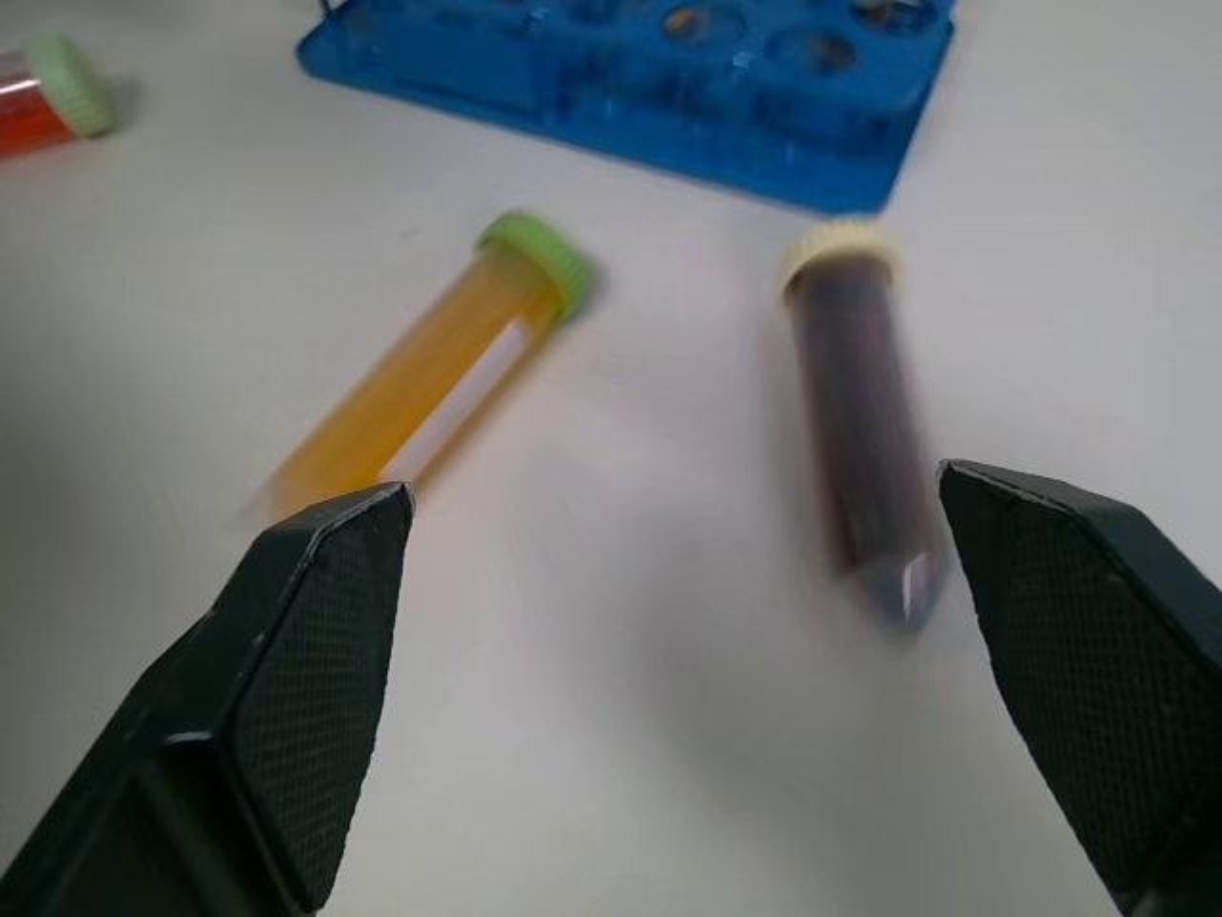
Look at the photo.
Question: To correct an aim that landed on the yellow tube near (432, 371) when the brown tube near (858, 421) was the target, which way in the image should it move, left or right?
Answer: Right.

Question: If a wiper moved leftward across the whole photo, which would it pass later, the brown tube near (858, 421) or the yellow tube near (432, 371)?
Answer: The yellow tube.

